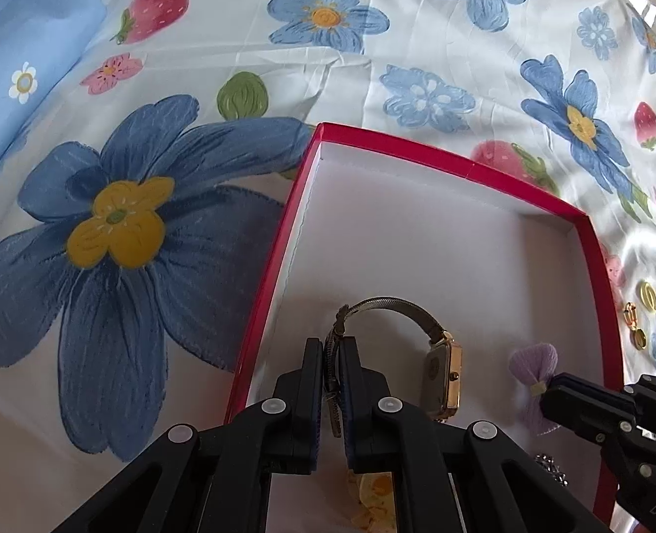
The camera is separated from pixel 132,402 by 11.5 cm.
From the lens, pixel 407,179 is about 18.3 cm away.
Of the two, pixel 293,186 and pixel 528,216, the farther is pixel 528,216.
